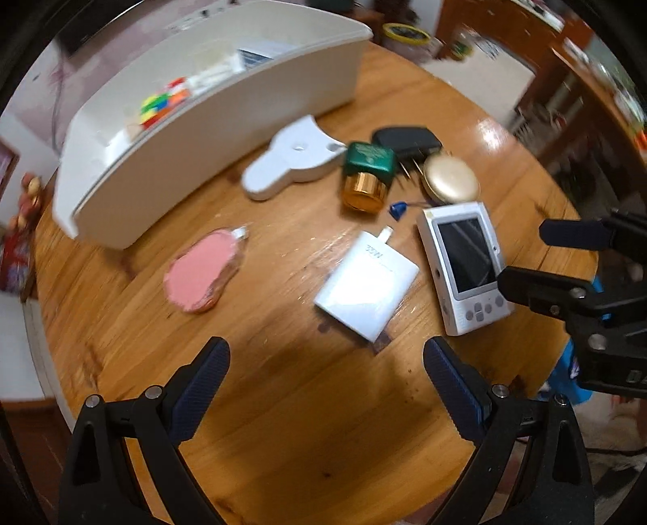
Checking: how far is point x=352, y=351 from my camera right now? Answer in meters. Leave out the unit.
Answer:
0.161
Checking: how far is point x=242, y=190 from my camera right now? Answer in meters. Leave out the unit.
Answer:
0.193
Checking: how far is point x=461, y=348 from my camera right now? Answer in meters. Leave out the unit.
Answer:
0.157
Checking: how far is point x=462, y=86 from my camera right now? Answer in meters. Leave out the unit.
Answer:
1.059
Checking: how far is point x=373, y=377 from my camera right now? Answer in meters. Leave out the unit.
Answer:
0.157
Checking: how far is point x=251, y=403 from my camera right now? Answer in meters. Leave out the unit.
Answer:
0.155
